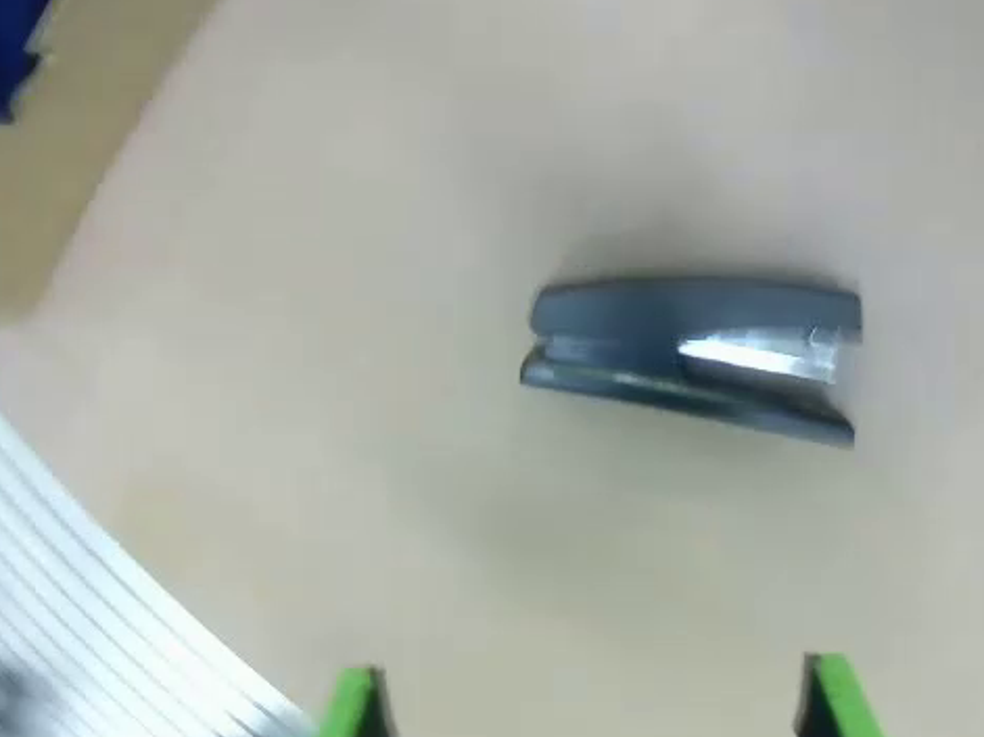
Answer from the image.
Q1. Guess how far the stapler at (692,362) is from the lens. Use a full sentence.
A1. The stapler at (692,362) sits 25.2 cm from the camera.

Q2. Tell me the width of the stapler at (692,362) in the real world. Use a full sentence.
A2. The stapler at (692,362) is roughly 4.9 cm across.

